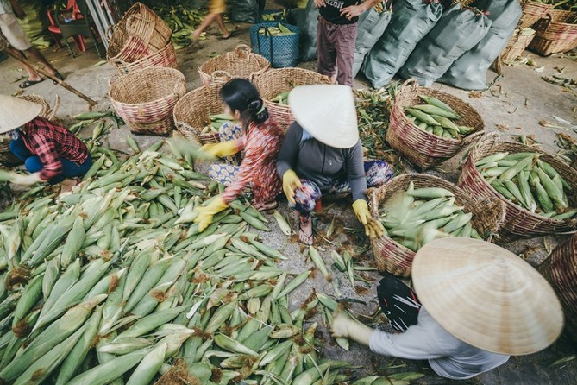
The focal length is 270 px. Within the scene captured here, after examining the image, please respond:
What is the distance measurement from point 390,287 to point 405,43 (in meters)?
3.57

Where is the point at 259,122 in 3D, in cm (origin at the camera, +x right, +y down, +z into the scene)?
(-24, -57, 218)

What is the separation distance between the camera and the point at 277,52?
4.43m

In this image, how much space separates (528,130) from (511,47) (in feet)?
7.30

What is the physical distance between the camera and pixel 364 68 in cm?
452

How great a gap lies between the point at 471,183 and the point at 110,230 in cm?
308

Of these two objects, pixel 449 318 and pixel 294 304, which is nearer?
pixel 449 318

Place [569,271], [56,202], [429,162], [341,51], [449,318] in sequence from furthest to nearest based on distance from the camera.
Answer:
[341,51] → [429,162] → [56,202] → [569,271] → [449,318]

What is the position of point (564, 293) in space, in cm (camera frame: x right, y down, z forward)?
(186, 69, 201)

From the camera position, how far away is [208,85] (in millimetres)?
3365

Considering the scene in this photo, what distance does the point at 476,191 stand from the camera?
247cm

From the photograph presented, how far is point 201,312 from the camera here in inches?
71.8

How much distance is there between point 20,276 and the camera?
1.71 m

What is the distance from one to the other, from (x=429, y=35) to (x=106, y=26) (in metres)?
5.31

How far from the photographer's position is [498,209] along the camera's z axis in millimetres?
2113

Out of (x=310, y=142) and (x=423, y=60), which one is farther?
(x=423, y=60)

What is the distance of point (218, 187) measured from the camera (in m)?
2.78

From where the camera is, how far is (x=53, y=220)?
2.11 m

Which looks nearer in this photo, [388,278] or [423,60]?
[388,278]

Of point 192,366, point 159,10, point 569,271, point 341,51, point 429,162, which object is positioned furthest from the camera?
point 159,10

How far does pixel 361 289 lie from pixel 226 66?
345 cm

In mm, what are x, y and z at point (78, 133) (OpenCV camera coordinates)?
(-2887, -810, 3557)

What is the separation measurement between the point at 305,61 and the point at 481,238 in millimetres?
4135
